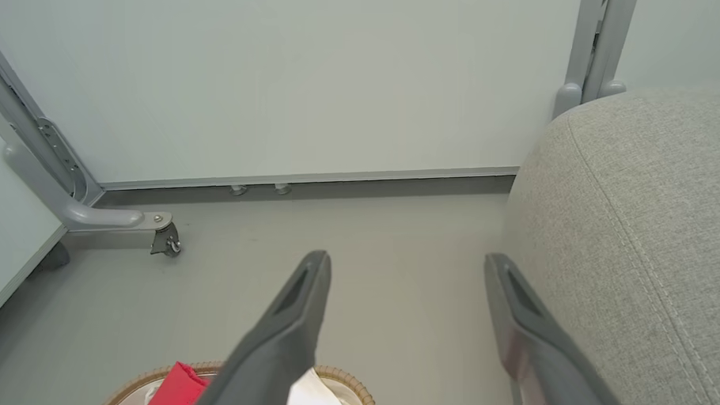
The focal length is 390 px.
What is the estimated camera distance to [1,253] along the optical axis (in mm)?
706

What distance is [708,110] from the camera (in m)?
0.307

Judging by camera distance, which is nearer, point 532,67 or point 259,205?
point 532,67

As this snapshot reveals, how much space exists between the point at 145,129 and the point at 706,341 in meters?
0.893

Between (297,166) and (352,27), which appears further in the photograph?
(297,166)

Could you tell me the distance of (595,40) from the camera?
1.946 feet

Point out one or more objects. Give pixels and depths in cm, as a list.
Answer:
- grey seat [718, 264]: 20.7 cm

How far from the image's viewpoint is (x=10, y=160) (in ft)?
2.318

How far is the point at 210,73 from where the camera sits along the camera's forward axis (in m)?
0.710

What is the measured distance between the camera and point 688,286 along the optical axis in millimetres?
208

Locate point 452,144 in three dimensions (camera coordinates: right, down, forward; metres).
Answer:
(0.177, -0.110, 0.735)

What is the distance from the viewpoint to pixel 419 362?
0.551m

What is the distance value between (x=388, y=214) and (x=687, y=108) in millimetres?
544

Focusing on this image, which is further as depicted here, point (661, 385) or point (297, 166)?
point (297, 166)

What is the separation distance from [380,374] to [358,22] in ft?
1.746

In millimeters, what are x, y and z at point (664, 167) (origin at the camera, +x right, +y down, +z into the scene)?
(230, -27, 275)

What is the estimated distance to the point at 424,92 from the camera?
67.7 centimetres

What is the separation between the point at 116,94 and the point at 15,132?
187 millimetres
